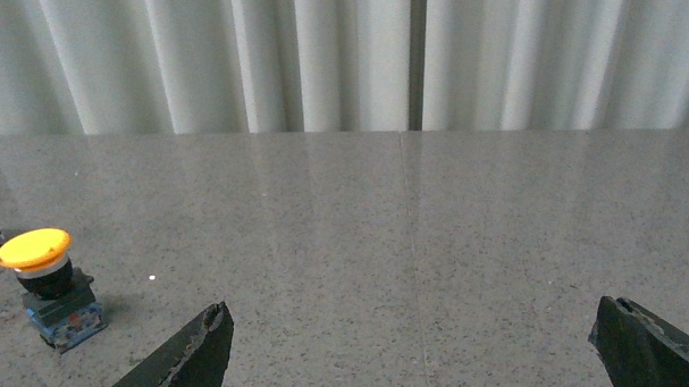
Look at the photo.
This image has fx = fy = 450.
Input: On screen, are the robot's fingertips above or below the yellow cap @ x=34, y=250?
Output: below
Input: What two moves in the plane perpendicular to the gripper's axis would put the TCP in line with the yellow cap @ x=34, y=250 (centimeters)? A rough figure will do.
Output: left by 21 / down by 9
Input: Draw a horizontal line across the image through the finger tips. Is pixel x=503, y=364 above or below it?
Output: below
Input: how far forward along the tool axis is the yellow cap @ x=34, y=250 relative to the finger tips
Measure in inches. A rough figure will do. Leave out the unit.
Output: 6
